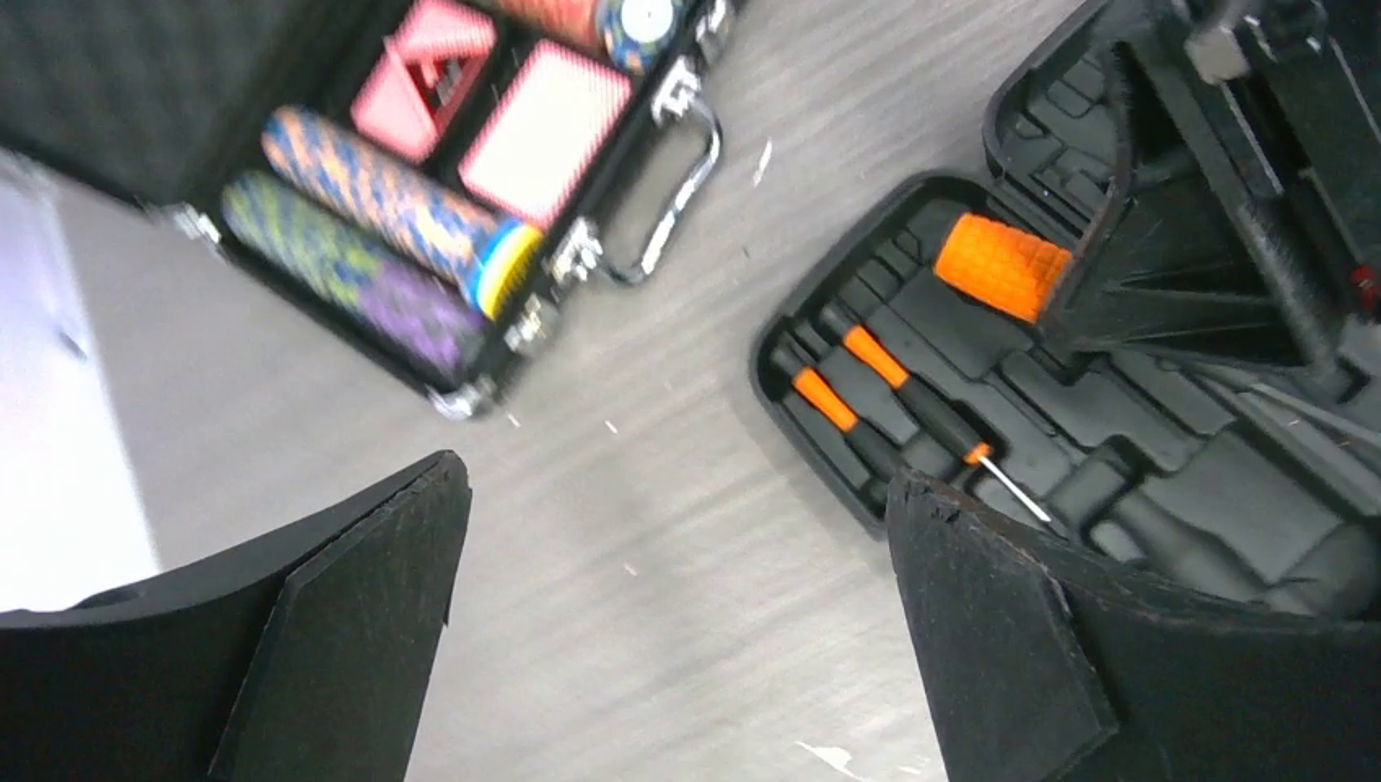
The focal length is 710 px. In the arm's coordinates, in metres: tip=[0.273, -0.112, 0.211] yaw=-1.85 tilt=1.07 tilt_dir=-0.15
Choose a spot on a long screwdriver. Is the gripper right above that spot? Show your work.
Long screwdriver: at (961, 440)
Going straight down, the gripper lands at: (772, 505)
Error right in the picture ≈ 0.085 m
Error up in the picture ≈ 0.026 m
Picture right, in the arm's axes = (cos(yaw), sin(yaw)) = (cos(-1.85), sin(-1.85)) = (-0.276, -0.961)
Picture up, in the arm's axes = (-sin(yaw), cos(yaw)) = (0.961, -0.276)
Move = error right * picture right + error up * picture up = 0.085 * (-0.276, -0.961) + 0.026 * (0.961, -0.276) = (0.002, -0.089) m
Goal = tip + move = (0.273, -0.112) + (0.002, -0.089) = (0.275, -0.201) m
Length of the move = sqrt(0.002^2 + (-0.089)^2) = 0.089 m
Lined up (within 0.02 m)? 0.089 >= 0.02, so no
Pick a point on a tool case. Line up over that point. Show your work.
Tool case: at (145, 85)
Going straight down, the gripper lands at: (772, 505)
Error right in the picture ≈ -0.322 m
Error up in the picture ≈ 0.220 m
Picture right, in the arm's axes = (cos(yaw), sin(yaw)) = (cos(-1.85), sin(-1.85)) = (-0.276, -0.961)
Picture up, in the arm's axes = (-sin(yaw), cos(yaw)) = (0.961, -0.276)
Move = error right * picture right + error up * picture up = -0.322 * (-0.276, -0.961) + 0.220 * (0.961, -0.276) = (0.300, 0.249) m
Goal = tip + move = (0.273, -0.112) + (0.300, 0.249) = (0.573, 0.137) m
Length of the move = sqrt(0.300^2 + 0.249^2) = 0.390 m
Already lined up (within 0.02 m)? 0.390 >= 0.02, so no
